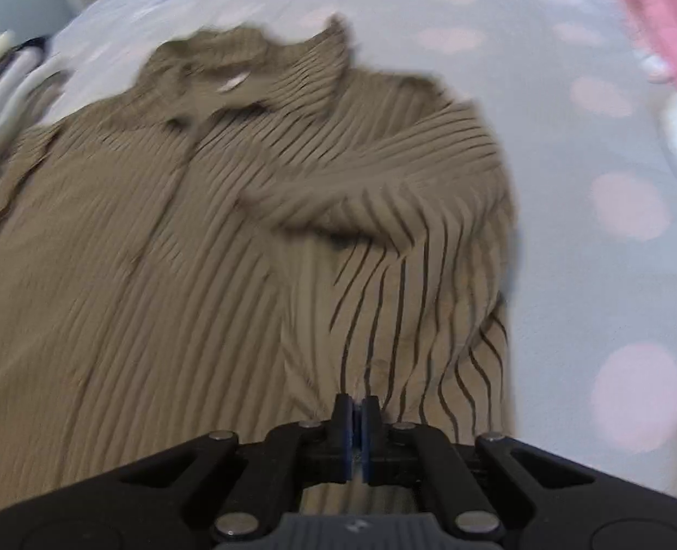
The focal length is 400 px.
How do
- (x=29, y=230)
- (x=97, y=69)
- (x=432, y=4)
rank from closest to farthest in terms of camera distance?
(x=29, y=230)
(x=432, y=4)
(x=97, y=69)

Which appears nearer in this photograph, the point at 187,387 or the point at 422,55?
the point at 187,387

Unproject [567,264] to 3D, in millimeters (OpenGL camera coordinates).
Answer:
(158, 10, -253)

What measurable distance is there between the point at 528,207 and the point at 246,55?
33.4 centimetres

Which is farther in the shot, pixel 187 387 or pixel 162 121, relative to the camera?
pixel 162 121

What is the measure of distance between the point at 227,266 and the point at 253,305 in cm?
4.1

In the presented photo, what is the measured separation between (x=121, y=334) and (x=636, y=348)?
1.235ft

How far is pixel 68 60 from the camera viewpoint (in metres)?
0.644

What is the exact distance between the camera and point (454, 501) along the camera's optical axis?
0.057m

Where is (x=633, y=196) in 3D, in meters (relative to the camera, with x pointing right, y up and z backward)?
(0.241, 0.071, -0.270)

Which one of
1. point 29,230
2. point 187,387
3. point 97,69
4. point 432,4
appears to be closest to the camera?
point 187,387

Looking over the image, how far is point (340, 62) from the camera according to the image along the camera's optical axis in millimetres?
370

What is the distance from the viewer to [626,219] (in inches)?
10.29

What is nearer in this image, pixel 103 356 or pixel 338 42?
pixel 103 356

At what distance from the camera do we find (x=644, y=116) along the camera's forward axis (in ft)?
1.025

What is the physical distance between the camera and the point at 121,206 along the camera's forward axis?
0.351 meters

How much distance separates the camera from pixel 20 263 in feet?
1.132

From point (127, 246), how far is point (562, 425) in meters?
0.360

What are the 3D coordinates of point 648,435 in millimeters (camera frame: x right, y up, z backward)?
(196, -98, -190)

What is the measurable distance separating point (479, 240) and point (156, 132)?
0.360 m

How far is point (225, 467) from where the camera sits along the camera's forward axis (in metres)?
0.072

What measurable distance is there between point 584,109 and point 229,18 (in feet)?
1.664

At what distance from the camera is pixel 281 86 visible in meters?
0.381
